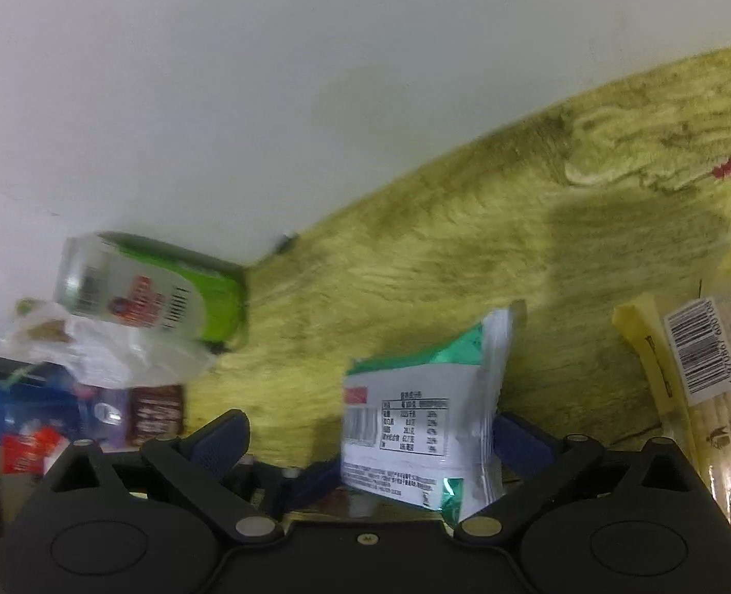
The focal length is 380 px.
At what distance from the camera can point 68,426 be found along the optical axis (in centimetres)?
43.6

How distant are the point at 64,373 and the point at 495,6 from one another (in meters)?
0.716

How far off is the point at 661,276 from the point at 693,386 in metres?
0.068

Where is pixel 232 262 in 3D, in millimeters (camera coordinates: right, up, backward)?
(-118, 32, -329)

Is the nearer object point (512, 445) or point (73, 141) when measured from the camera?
point (512, 445)

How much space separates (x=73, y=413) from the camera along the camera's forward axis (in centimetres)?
46.0

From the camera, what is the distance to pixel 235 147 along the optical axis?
20.3 centimetres

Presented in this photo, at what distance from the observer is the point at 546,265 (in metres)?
0.166

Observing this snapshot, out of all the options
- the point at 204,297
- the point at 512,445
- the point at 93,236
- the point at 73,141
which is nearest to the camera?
the point at 512,445

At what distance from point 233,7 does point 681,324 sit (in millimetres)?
198

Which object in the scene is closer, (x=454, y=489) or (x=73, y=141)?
(x=454, y=489)

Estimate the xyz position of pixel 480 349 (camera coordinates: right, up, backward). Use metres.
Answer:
(0.038, -0.017, -0.124)

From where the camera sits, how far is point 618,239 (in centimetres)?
14.4

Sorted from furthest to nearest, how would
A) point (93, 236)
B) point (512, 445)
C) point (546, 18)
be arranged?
point (93, 236)
point (546, 18)
point (512, 445)

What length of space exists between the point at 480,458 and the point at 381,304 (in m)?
0.127

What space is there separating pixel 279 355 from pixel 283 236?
9.4cm

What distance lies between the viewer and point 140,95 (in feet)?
0.501

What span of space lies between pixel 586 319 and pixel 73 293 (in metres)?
0.325

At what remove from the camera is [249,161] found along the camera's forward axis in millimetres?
216

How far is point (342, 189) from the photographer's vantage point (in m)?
0.251

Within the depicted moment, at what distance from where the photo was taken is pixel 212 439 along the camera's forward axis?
0.318 ft

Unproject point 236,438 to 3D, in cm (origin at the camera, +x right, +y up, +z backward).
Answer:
(-4.1, -4.4, -11.0)

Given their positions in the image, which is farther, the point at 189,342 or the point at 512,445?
the point at 189,342
